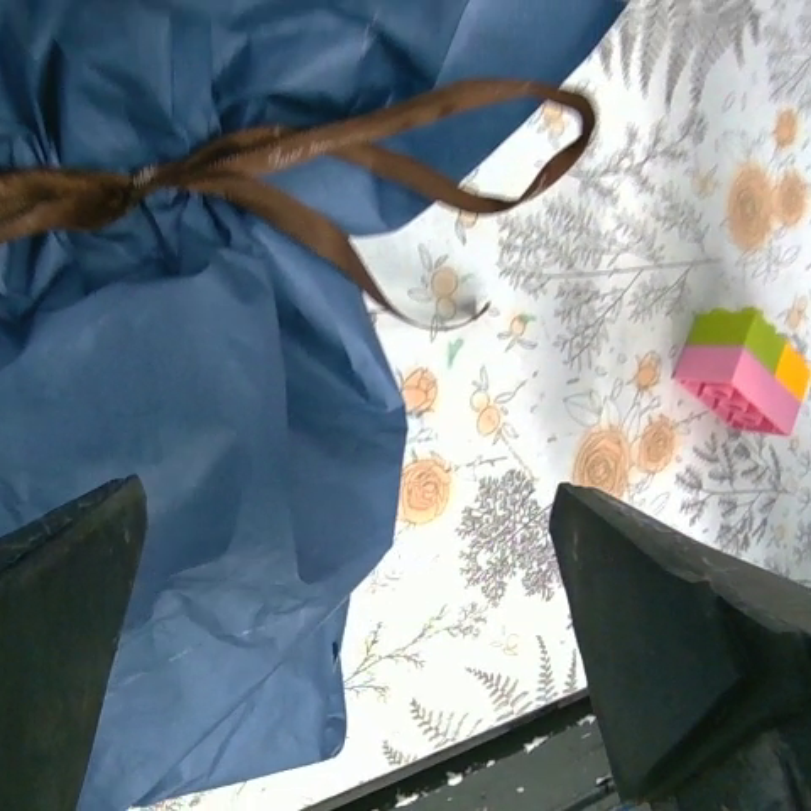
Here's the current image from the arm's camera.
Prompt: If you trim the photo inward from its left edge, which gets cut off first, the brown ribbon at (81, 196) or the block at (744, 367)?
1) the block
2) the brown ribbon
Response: 2

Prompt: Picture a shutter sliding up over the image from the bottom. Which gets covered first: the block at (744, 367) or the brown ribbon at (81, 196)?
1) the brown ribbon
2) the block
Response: 2

